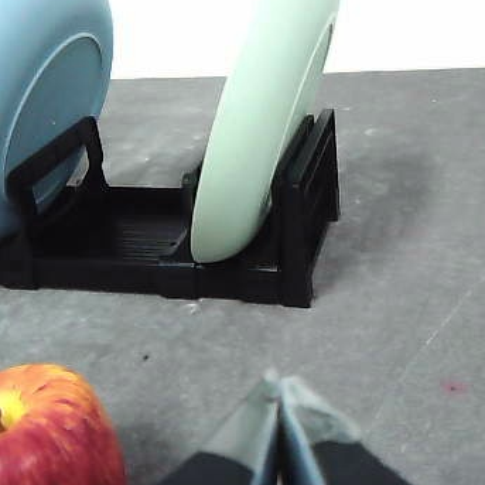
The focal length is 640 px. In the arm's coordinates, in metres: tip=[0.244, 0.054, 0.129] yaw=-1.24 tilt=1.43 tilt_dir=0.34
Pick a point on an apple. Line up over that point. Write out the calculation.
Apple: pixel (16, 447)
Spot straight below the gripper: below the image
Error right in the image ≈ -0.087 m
Error up in the image ≈ 0.047 m
Image right, in the arm's axes = (cos(yaw), sin(yaw)) = (cos(-1.24), sin(-1.24)) = (0.325, -0.946)
Image up, in the arm's axes = (-sin(yaw), cos(yaw)) = (0.946, 0.325)
Move = error right × image right + error up × image up = -0.087 × (0.325, -0.946) + 0.047 × (0.946, 0.325) = (0.016, 0.098) m
New position = tip + move = (0.244, 0.054) + (0.016, 0.098) = (0.260, 0.152) m
Length of the move = √(0.016² + 0.098²) = 0.099 m
Lined up to begin with (within 0.02 m)? 0.099 ≥ 0.02, so no
